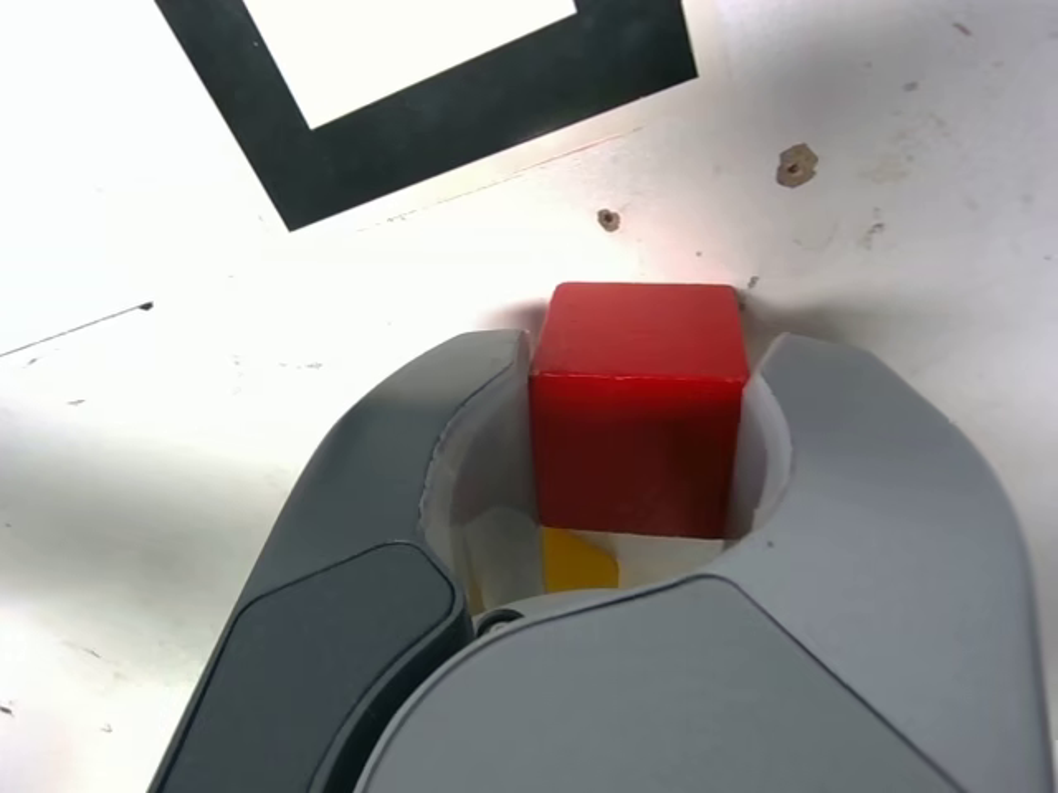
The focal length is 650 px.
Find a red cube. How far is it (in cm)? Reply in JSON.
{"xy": [640, 372], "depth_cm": 11.5}
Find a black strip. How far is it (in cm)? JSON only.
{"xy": [622, 50], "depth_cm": 12.1}
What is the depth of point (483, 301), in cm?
15.7
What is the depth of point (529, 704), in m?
0.055
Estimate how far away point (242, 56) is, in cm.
13.3
